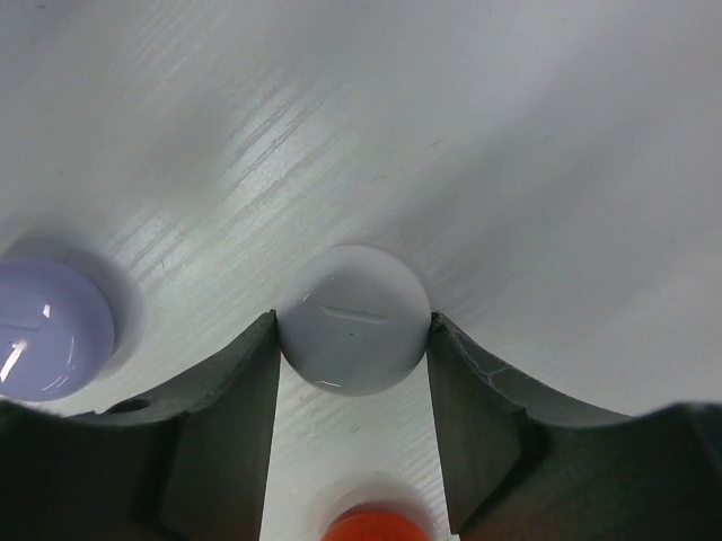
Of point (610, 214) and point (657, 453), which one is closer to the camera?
point (657, 453)

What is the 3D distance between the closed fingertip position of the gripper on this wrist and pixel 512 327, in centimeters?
5.4

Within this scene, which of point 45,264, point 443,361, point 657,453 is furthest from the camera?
point 45,264

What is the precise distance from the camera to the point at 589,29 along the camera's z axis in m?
0.130

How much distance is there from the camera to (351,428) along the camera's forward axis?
0.162 m

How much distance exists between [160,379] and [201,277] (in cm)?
4.3

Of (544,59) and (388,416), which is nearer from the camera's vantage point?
(544,59)

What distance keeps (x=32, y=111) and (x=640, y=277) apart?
0.677ft

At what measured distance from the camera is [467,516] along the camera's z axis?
9.5cm

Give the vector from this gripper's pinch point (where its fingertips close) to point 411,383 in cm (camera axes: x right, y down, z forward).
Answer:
(2.0, 2.3, 0.7)

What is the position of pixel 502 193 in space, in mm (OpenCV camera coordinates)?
(45, -25, 141)

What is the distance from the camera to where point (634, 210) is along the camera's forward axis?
0.141m

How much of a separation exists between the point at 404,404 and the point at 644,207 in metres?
0.104

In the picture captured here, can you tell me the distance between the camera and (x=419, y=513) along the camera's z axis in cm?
16.9

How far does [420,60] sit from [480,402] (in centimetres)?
10.2

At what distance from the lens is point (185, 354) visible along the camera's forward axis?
158mm

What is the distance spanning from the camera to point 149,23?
134 millimetres

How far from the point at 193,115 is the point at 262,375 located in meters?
0.085

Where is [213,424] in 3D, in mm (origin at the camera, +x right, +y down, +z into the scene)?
(-26, 27, 77)

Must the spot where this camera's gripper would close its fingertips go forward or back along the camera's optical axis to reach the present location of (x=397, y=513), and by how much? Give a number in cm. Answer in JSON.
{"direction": "forward", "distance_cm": 2.0}

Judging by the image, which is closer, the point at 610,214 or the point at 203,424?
the point at 203,424

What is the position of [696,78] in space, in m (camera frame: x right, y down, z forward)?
(0.101, -0.058, 0.131)

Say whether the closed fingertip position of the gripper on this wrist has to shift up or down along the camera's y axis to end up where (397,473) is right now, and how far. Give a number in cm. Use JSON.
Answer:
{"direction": "down", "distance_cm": 5.9}

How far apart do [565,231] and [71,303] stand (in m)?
0.160

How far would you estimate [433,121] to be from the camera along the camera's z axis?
0.449 ft

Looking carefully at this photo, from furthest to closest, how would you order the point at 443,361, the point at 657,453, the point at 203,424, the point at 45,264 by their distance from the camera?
the point at 45,264, the point at 443,361, the point at 203,424, the point at 657,453

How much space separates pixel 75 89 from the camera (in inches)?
5.47
